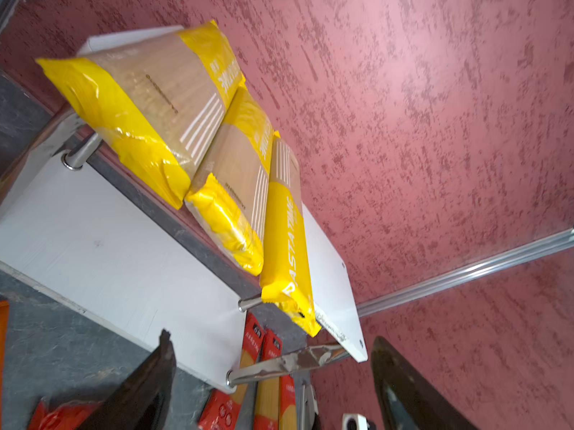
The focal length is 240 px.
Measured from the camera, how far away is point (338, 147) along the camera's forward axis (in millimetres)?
554

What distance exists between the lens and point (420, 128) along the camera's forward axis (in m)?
0.537

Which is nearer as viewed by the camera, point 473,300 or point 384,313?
point 473,300

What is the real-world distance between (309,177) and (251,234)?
17.20 inches

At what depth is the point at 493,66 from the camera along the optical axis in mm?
469

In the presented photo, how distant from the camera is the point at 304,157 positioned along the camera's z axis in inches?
22.24

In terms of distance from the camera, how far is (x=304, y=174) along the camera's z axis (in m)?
0.595

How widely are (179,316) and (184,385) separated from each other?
0.136 m

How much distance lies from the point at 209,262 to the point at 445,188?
2.154 feet

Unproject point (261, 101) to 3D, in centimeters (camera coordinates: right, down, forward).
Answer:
(-5.3, -21.4, 48.4)

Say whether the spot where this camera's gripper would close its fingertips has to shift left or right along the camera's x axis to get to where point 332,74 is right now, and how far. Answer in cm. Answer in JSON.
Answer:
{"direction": "right", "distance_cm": 9.0}

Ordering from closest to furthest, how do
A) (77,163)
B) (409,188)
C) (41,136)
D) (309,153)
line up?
(41,136) < (77,163) < (309,153) < (409,188)

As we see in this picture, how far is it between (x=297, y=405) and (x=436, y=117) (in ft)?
2.742

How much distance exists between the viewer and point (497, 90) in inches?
19.56

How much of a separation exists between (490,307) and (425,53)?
0.764 metres

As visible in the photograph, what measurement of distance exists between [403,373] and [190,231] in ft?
2.186

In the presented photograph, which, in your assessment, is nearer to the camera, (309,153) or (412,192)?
(309,153)

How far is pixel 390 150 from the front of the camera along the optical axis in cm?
56.6

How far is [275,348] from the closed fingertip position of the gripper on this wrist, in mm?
732

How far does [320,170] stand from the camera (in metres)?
0.591

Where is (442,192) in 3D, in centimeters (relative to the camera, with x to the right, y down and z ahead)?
(40.2, -5.6, 65.3)

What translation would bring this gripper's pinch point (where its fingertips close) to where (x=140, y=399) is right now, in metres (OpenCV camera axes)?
(-0.036, 0.000, -0.026)

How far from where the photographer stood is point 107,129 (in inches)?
4.80

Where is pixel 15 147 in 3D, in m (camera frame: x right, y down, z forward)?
(-0.456, -0.106, 0.379)

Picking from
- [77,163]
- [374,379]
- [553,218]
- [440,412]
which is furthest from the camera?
[553,218]

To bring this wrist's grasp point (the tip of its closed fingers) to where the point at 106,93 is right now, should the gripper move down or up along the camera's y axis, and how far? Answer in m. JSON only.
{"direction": "up", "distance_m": 0.108}

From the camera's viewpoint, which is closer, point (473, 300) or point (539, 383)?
point (539, 383)
